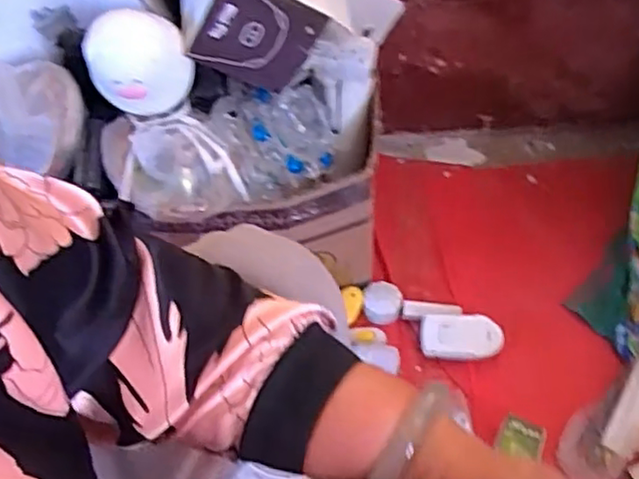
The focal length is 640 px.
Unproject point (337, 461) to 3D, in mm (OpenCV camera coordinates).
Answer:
(8, 106, 296)

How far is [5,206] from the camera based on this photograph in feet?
0.90

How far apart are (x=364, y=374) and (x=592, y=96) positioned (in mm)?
916

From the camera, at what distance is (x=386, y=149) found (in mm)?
1116

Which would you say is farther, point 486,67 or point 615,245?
point 486,67

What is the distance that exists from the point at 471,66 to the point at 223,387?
0.82 metres

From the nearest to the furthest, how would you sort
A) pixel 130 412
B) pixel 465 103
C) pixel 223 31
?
pixel 130 412 < pixel 223 31 < pixel 465 103

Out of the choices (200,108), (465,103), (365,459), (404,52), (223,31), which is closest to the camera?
(365,459)

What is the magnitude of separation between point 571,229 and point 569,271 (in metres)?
0.08

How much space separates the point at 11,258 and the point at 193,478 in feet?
0.75

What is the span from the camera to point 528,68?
1.02 meters

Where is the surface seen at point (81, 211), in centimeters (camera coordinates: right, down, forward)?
(-11.9, -1.3, 33.0)

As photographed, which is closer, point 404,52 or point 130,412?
point 130,412

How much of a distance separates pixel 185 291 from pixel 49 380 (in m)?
0.08

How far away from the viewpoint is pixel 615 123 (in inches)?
43.02

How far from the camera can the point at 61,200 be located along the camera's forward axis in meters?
0.33

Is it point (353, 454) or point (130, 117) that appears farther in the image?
point (130, 117)

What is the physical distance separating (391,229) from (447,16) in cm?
32.3

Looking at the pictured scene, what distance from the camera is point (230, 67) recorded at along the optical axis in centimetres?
68.9

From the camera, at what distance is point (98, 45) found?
0.63 metres

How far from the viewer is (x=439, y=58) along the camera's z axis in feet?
3.23

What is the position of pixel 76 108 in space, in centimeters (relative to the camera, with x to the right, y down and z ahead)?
(-24.9, -13.3, 68.8)

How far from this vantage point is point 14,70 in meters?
0.74
